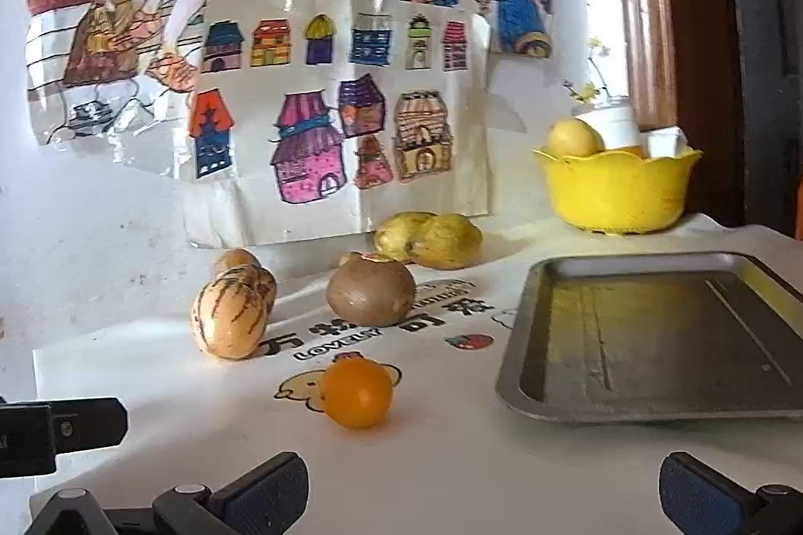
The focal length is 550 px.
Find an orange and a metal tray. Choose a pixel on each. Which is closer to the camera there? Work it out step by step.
Orange: pixel (353, 388), depth: about 24.4 cm
Metal tray: pixel (693, 335), depth: about 33.5 cm
Compare the depths: 24.4 < 33.5
Answer: orange
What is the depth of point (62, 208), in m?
0.362
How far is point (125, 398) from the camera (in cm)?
28.6
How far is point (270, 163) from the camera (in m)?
0.482
